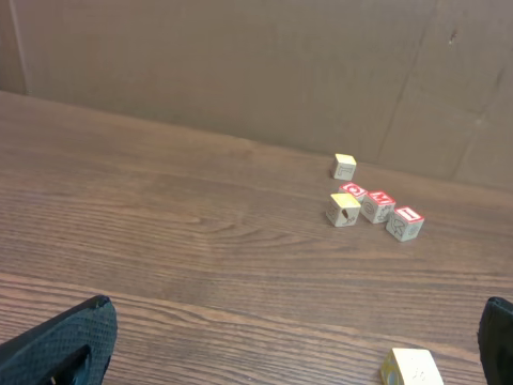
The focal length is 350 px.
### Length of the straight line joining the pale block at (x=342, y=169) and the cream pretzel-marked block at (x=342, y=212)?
~12.7 centimeters

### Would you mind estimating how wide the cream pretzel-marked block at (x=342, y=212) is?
~3.9 centimeters

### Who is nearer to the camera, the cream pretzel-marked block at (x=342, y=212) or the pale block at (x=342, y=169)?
the cream pretzel-marked block

